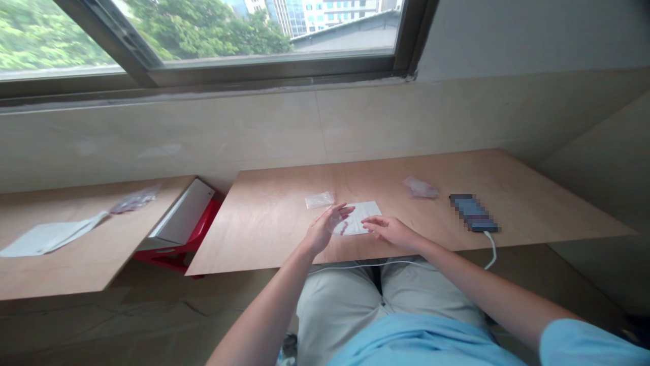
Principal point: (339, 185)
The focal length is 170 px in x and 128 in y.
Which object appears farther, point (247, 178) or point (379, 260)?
point (247, 178)

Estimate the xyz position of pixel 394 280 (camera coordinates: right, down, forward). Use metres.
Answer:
(0.146, 0.332, 0.437)

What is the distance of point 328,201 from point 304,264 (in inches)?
11.02

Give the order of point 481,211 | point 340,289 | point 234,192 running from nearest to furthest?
point 340,289
point 481,211
point 234,192

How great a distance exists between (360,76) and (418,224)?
592 millimetres

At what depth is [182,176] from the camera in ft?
2.50

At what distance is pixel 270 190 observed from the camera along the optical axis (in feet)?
2.13

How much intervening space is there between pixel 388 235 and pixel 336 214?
0.14 m

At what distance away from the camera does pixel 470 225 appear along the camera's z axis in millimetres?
473

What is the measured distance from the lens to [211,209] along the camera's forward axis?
2.516 ft

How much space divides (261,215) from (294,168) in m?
0.32

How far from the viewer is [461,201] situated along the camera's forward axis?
54.4cm

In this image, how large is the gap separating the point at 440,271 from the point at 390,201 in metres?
0.29

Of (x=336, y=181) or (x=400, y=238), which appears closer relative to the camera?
(x=400, y=238)

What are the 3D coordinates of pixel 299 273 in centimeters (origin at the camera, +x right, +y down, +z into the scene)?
(-7.7, 22.9, 32.6)

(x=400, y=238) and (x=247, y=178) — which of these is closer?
(x=400, y=238)

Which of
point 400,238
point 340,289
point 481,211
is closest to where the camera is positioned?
point 400,238

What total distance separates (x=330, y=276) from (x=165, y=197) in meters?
0.74

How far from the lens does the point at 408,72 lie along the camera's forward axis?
1.576 feet

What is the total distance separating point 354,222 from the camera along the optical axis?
514 mm

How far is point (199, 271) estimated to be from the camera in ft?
1.40

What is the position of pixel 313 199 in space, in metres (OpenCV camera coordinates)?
(-0.089, 0.067, 0.586)

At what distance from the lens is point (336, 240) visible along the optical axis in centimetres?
47.5
